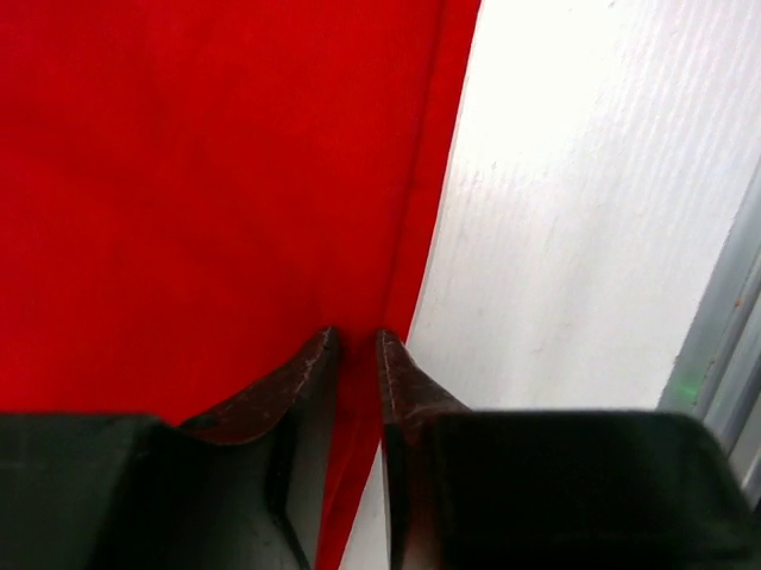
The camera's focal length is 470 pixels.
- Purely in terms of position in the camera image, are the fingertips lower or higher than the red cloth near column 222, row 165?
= lower
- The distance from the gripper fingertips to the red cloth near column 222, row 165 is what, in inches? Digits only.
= 2.6
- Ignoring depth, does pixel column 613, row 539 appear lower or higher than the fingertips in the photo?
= lower
